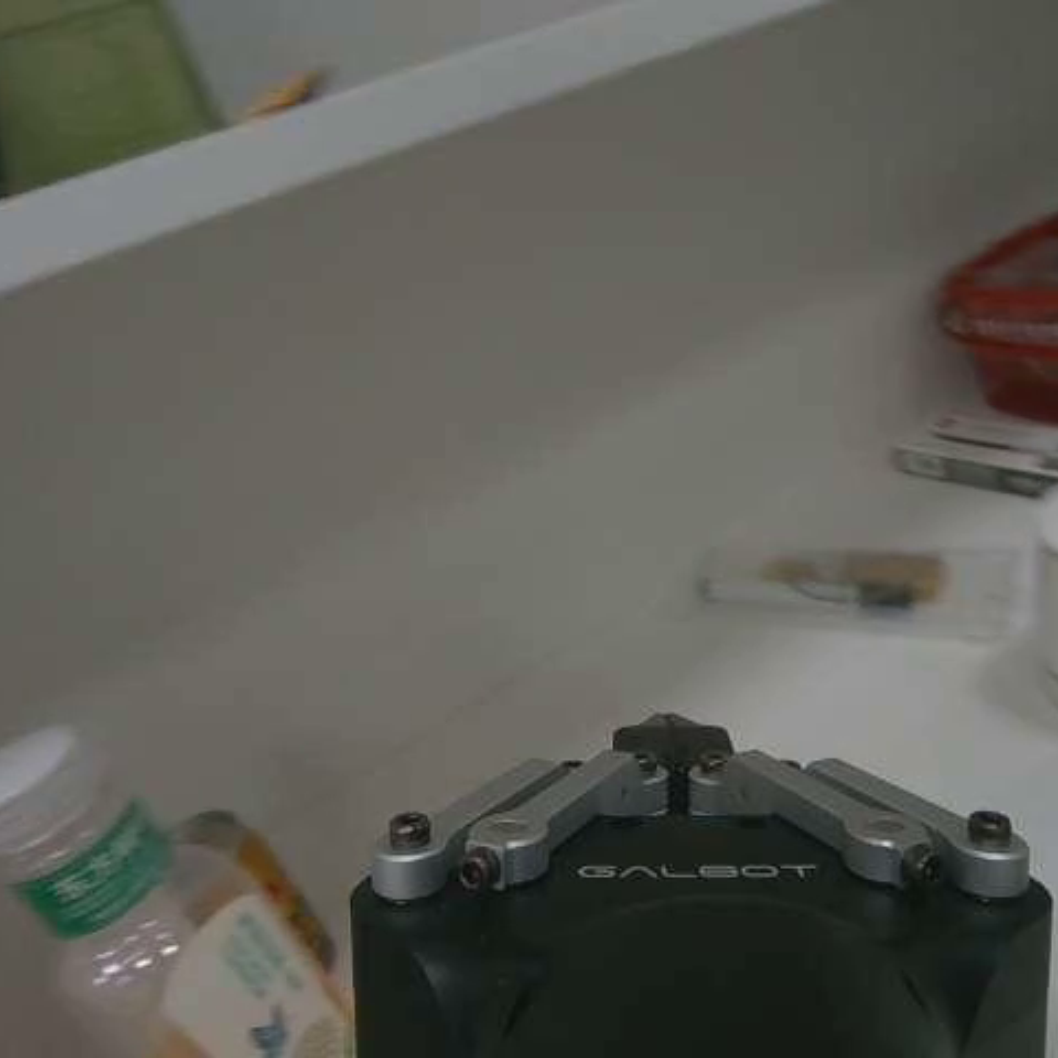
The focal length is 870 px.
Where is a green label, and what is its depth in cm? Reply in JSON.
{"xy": [104, 882], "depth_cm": 25.3}
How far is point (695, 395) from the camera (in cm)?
62.0
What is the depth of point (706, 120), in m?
0.575
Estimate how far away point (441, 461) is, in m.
0.538
